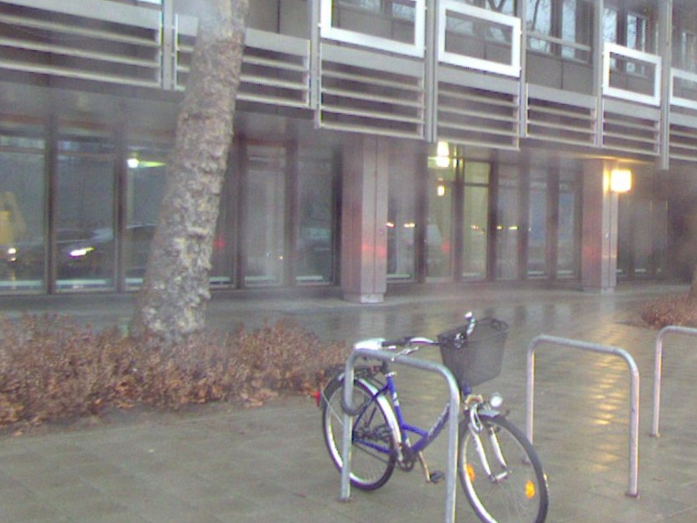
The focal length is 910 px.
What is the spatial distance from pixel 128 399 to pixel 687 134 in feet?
63.0

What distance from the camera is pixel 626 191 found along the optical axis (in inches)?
1048

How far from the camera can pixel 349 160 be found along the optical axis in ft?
56.5

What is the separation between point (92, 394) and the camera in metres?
6.96

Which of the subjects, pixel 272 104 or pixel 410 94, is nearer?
pixel 272 104

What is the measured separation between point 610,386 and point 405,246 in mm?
13177

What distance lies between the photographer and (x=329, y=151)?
2140cm

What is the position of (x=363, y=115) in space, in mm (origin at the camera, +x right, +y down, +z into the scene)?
(291, -2536, 16308)

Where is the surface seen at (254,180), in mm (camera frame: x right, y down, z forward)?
(-2010, -1709, 19928)

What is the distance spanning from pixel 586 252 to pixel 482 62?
7.07m

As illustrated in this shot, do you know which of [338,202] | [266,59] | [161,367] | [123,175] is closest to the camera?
[161,367]

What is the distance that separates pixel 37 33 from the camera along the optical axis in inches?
505

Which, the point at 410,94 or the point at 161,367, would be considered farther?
the point at 410,94

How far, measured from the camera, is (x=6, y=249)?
32943 millimetres

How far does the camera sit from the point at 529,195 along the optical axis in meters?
23.8

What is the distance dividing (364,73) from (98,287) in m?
6.07

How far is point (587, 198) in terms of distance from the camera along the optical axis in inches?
861

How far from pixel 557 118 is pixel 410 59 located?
542cm

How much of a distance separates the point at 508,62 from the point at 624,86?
3.81 metres

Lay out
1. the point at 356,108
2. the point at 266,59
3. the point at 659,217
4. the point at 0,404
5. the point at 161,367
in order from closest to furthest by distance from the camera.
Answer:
the point at 0,404
the point at 161,367
the point at 266,59
the point at 356,108
the point at 659,217

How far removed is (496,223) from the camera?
23007mm

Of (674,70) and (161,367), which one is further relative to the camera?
(674,70)

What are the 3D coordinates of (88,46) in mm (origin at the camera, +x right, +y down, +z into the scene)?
(-3662, -2959, 13268)
